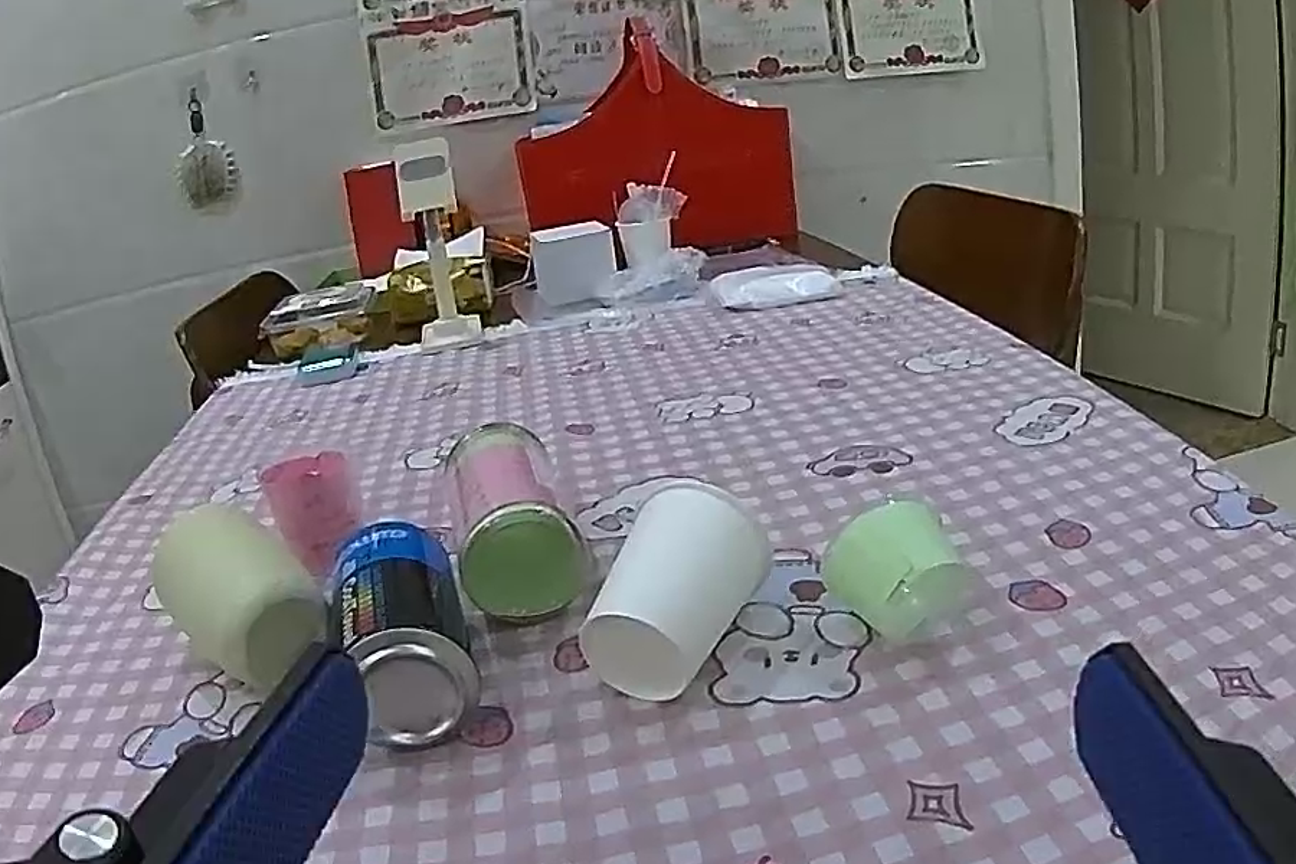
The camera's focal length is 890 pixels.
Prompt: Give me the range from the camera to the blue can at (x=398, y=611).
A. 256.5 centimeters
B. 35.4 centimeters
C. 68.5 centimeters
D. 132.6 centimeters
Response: B. 35.4 centimeters

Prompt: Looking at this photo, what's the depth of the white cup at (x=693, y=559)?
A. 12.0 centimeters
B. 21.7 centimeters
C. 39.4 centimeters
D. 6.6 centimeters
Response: C. 39.4 centimeters

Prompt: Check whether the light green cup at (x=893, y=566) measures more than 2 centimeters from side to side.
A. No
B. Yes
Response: B. Yes

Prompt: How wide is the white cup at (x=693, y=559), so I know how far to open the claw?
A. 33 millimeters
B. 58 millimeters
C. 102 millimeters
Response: B. 58 millimeters

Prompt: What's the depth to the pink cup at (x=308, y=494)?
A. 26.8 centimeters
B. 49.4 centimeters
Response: B. 49.4 centimeters

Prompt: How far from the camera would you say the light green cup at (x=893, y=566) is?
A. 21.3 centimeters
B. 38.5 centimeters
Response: B. 38.5 centimeters

